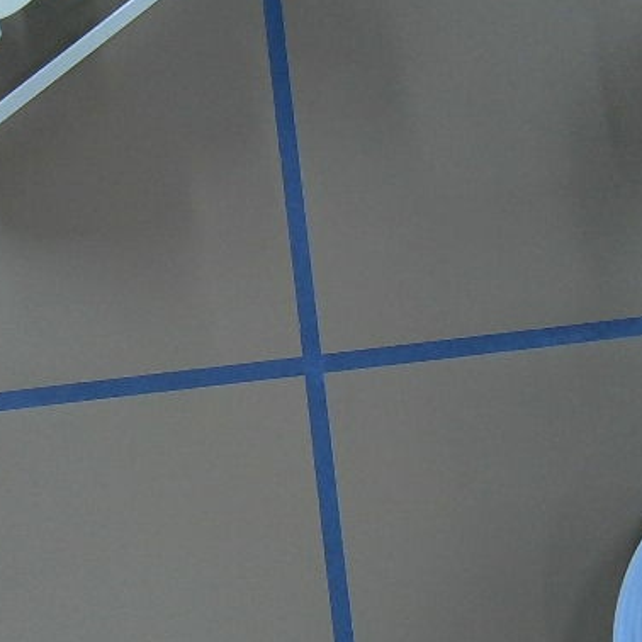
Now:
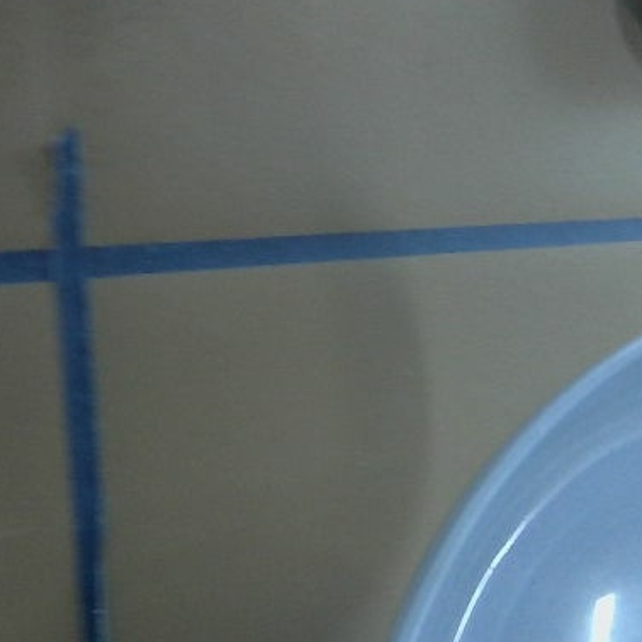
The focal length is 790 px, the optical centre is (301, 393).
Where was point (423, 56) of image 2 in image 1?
out of view
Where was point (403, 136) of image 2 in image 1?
out of view
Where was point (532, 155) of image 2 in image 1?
out of view
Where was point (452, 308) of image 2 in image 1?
out of view
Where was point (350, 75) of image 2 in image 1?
out of view
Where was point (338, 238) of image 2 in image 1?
out of view
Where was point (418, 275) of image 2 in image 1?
out of view
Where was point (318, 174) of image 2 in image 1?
out of view
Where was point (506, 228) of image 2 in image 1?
out of view
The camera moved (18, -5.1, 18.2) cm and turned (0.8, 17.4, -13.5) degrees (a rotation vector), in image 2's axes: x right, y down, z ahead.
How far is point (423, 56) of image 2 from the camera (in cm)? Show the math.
Same point in image 1: out of view, so can't triangulate
Depth ≈ 29.0 cm
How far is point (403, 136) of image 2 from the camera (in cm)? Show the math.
Same point in image 1: out of view, so can't triangulate
Depth ≈ 28.9 cm
